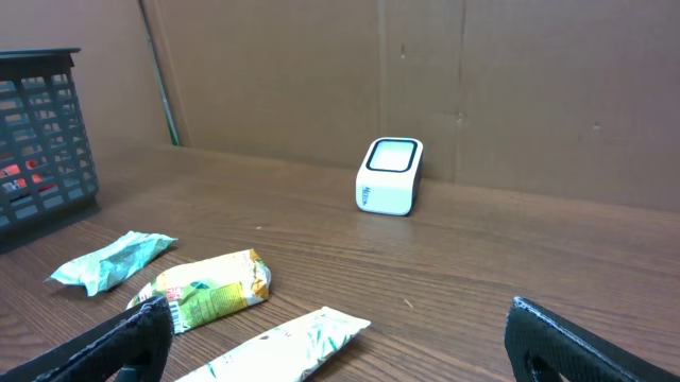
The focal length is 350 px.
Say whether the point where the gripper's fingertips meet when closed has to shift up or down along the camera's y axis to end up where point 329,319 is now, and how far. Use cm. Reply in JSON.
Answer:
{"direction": "down", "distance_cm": 8.1}

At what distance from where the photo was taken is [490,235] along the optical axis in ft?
1.534

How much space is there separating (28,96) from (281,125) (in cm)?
45.0

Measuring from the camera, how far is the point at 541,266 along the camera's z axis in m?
0.397

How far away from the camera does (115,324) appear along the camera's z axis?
74mm

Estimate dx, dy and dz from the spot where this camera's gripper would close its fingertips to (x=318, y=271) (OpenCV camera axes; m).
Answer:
(-0.023, 0.065, 0.328)

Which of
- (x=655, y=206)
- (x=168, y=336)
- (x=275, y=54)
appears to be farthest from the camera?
(x=275, y=54)

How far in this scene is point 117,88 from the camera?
0.962m

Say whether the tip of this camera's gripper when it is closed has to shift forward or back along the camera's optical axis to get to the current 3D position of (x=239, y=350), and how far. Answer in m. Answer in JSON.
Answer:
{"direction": "forward", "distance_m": 0.178}

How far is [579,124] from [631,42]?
0.115m

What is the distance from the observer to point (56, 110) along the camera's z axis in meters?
0.528

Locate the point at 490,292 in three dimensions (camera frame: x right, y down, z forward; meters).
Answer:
(0.164, 0.110, 0.367)

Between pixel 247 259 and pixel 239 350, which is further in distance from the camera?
pixel 247 259

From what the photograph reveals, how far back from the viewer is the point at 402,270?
16.24 inches

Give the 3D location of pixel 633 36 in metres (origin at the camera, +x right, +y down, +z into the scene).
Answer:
(0.380, -0.196, 0.437)

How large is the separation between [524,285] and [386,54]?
1.431ft

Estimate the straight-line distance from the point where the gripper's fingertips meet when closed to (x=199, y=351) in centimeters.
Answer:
29.0

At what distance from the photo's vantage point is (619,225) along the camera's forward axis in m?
0.462

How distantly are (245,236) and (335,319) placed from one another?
0.252 m

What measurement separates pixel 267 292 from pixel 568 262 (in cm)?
35.0

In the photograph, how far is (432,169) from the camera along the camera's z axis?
651 millimetres

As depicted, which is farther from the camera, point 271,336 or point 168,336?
point 271,336

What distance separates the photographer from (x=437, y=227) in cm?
49.5

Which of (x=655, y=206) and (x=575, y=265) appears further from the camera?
(x=655, y=206)

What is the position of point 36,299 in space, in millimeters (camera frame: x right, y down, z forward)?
(-364, 134, 414)

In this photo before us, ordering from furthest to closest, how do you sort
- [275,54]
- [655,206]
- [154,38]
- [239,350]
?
[154,38]
[275,54]
[655,206]
[239,350]

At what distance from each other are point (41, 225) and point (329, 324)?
21.51 inches
